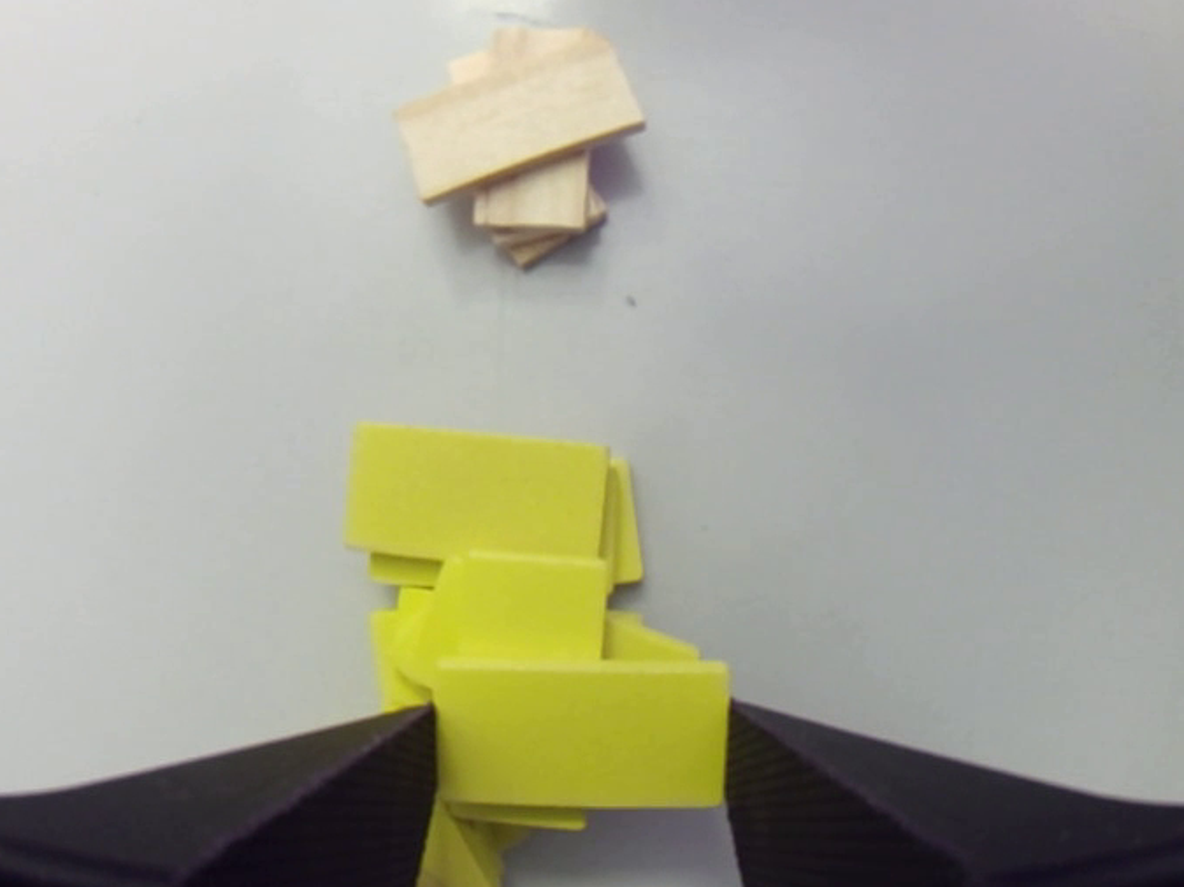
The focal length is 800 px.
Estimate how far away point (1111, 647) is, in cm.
13.6
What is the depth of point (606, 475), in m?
0.127
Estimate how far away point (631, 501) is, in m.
0.136
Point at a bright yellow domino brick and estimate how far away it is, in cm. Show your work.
Position in the image: (457, 490)
Opposite edges: (348, 486), (603, 510)
Span in pixels = √((603 − 348)² + (510 − 486)²) = 256 px
Real span ≈ 4.2 cm
Depth = focal length × real span / span in pixels = 800 × 4.2 / 256 = 13.1 cm
